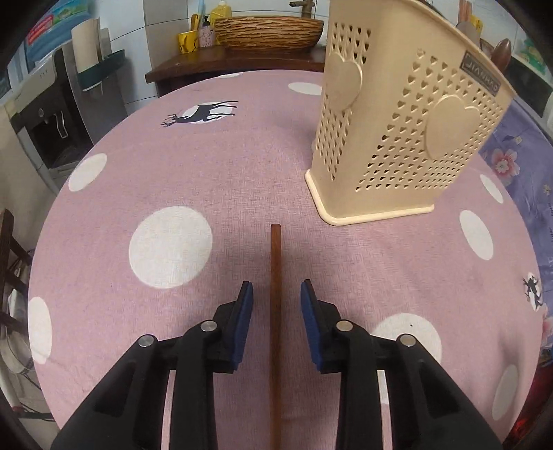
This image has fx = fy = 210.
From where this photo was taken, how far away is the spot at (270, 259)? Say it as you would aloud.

fourteen centimetres

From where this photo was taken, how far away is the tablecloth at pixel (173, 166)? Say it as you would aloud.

nineteen centimetres

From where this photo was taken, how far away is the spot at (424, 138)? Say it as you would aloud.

nine centimetres

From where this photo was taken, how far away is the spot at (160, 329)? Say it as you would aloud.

eleven centimetres

